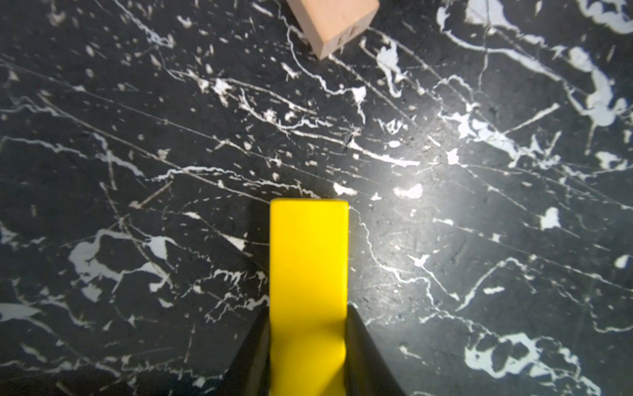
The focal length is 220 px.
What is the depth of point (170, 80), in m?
0.090
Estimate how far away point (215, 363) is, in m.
0.103
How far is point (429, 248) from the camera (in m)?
0.107
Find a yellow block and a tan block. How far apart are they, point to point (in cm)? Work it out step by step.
Yellow block: at (308, 223), depth ≈ 7.6 cm
Tan block: at (332, 21), depth ≈ 7.9 cm
Gap across the image ≈ 6.8 cm
Depth gap = 7.9 - 7.6 = 0.3 cm
Total distance = sqrt(gap across the image^2 + depth gap^2) = sqrt(6.8^2 + 0.3^2) = 6.8 cm
